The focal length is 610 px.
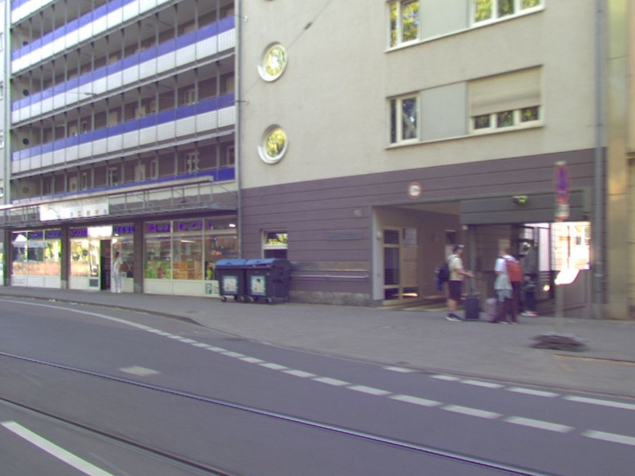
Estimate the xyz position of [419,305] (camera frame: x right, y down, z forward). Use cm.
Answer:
(304, 197, 1816)

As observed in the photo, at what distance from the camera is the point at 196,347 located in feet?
35.1

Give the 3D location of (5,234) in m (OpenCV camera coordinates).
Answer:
(-17.68, -0.17, 33.69)

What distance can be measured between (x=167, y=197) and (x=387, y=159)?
10469mm

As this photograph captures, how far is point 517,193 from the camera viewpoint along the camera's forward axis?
1508cm

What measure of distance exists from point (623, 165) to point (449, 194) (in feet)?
13.8

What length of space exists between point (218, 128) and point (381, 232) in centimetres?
812

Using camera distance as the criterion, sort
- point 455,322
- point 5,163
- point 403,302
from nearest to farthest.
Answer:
point 455,322 < point 403,302 < point 5,163

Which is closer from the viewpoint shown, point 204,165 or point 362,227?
point 362,227

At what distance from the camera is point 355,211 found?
1815 centimetres

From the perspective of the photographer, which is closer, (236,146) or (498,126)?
(498,126)

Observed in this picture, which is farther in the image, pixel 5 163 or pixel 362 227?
pixel 5 163

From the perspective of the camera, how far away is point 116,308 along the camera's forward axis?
19.9m

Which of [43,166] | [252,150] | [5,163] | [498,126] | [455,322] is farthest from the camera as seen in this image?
[5,163]

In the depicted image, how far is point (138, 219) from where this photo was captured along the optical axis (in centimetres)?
2541

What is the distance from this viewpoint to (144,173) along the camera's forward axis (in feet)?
93.7

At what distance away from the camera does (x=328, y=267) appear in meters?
18.9

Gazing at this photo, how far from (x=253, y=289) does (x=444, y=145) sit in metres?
7.41

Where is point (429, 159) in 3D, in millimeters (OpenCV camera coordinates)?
(3053, -2080, 16691)

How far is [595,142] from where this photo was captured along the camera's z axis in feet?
46.0

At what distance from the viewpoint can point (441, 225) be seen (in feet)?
69.6

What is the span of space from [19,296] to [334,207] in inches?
660

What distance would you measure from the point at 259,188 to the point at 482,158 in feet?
26.5
